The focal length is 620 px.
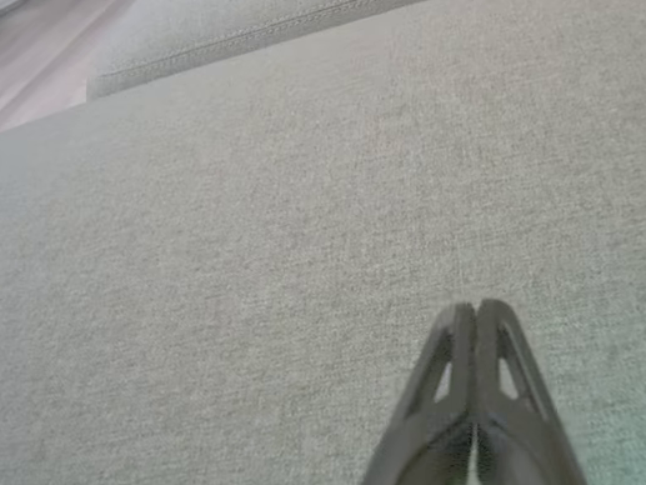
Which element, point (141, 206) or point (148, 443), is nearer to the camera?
point (148, 443)

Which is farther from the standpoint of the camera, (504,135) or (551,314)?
(504,135)

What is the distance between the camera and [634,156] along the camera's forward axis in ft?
0.582

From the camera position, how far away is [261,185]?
249 millimetres

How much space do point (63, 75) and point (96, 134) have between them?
1.878 m

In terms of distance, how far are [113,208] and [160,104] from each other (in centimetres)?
11.1

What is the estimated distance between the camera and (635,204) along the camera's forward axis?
0.536 ft

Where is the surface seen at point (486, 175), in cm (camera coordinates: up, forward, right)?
(2.2, 19.9, 5.3)

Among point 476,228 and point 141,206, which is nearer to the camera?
point 476,228

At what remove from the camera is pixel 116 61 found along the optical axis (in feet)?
2.168

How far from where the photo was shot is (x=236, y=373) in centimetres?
18.1

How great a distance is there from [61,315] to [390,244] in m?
0.121

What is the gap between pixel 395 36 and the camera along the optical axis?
327 millimetres

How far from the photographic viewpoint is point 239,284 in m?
0.209

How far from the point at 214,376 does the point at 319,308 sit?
0.035 m

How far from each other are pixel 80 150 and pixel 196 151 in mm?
95

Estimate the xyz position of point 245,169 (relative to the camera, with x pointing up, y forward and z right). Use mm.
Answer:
(29, 264, -30)

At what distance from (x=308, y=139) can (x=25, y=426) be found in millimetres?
140

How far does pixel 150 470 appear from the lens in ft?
0.560

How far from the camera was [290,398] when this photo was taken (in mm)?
167

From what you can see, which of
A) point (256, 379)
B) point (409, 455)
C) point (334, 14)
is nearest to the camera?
point (409, 455)

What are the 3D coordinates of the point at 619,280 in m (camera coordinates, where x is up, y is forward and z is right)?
(-0.010, 0.147, 0.076)

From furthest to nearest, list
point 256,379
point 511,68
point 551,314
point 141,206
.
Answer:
1. point 141,206
2. point 511,68
3. point 256,379
4. point 551,314
